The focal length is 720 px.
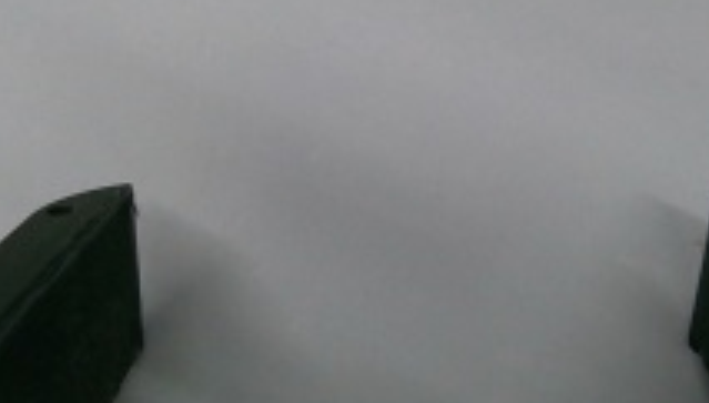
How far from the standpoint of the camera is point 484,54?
0.425ft

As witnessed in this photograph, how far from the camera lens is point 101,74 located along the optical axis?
12.7 cm

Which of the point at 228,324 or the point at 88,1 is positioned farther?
the point at 88,1

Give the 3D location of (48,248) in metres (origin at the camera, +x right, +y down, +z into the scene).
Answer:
(-0.033, 0.005, 0.076)

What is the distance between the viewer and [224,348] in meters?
0.105

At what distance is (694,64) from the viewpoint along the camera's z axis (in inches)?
5.08

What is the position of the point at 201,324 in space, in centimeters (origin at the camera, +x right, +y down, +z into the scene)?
(-2.1, 1.7, 10.0)

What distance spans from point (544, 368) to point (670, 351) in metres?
0.017

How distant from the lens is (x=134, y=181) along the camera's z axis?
0.373 ft

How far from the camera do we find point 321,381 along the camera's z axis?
10.4 cm

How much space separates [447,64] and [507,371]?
54 millimetres

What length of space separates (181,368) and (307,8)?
0.070 m

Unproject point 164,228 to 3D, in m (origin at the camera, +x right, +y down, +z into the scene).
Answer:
(-0.028, 0.004, 0.107)

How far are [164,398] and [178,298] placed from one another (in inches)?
0.52

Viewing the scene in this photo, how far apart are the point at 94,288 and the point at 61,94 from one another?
0.056 metres

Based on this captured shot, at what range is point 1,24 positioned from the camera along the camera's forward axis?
0.432 ft

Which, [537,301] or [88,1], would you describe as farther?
[88,1]

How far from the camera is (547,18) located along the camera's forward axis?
5.25 inches

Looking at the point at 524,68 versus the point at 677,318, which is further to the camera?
the point at 524,68

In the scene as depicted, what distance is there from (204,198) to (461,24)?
5.7cm

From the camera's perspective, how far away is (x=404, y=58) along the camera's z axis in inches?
5.07
